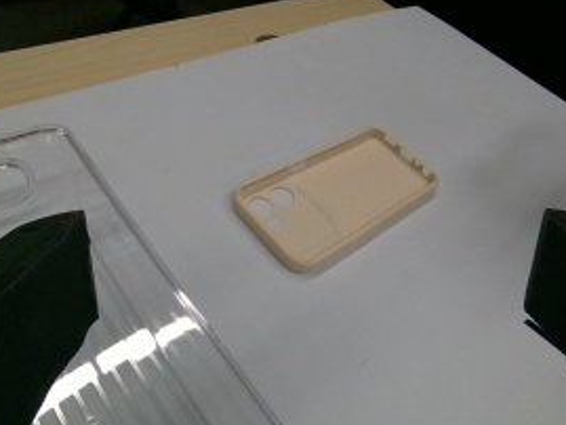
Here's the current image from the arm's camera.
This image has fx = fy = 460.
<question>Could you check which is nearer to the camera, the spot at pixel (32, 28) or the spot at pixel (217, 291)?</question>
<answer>the spot at pixel (217, 291)</answer>
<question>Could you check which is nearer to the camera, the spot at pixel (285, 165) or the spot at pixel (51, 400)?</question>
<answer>the spot at pixel (51, 400)</answer>
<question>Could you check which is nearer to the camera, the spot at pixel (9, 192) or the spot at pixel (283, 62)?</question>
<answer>the spot at pixel (9, 192)</answer>
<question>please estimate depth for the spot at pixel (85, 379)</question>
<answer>0.226 metres</answer>
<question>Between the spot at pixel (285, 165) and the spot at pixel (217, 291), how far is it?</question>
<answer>0.119 metres</answer>
